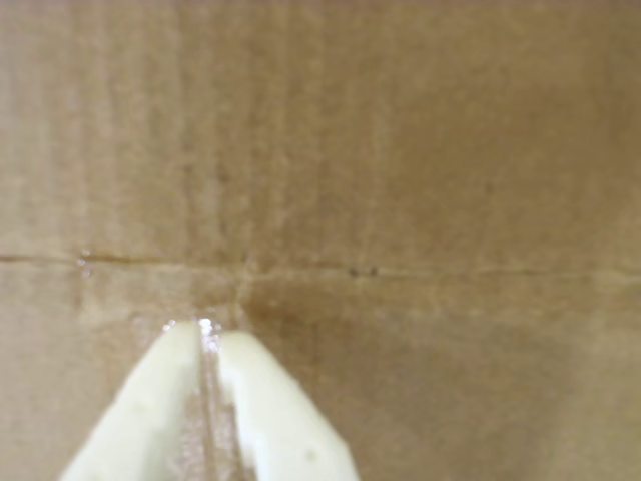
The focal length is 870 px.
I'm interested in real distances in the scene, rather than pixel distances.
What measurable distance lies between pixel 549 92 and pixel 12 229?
68mm

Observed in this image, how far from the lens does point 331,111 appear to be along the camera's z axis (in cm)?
10.2

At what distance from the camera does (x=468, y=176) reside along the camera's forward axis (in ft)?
0.349

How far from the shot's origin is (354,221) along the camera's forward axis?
107 mm

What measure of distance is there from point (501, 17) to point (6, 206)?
0.064m

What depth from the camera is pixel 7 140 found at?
104mm

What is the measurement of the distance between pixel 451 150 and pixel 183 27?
3.5 centimetres

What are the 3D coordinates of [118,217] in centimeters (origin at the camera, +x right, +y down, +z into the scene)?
(-2.5, -0.1, 10.5)

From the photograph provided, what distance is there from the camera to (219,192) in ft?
0.347

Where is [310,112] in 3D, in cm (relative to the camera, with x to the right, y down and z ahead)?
(-0.1, -1.4, 10.2)

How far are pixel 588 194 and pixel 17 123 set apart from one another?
71mm

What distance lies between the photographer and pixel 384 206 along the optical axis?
0.107 m

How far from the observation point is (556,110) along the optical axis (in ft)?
0.335

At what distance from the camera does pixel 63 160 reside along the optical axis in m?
0.105

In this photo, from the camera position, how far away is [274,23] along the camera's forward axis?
9.7cm

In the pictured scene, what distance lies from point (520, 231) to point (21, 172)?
63 mm

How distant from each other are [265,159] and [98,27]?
0.024 metres

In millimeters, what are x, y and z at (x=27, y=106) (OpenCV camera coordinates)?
(-35, -14, 102)
